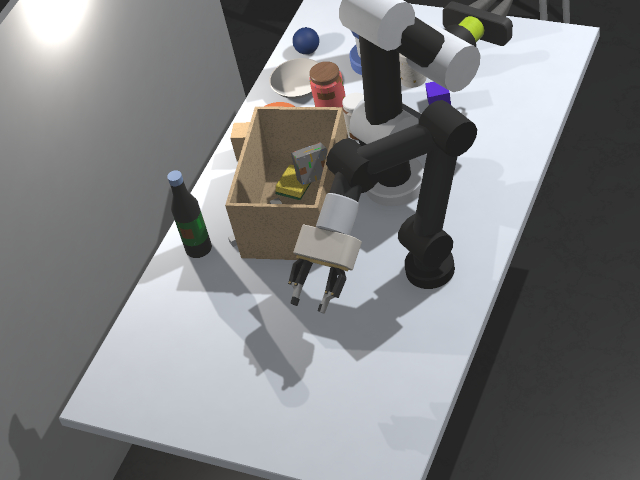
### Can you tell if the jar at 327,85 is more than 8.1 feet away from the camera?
yes

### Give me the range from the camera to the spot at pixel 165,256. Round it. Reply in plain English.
Maybe 11 feet.

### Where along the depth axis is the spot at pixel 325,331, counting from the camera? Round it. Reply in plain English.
Around 10 feet.

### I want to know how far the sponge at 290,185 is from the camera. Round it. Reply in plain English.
About 11 feet.

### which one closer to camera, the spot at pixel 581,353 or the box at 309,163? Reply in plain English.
Closer: the box at 309,163

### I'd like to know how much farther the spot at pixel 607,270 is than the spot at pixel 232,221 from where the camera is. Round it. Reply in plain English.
Approximately 3 feet.

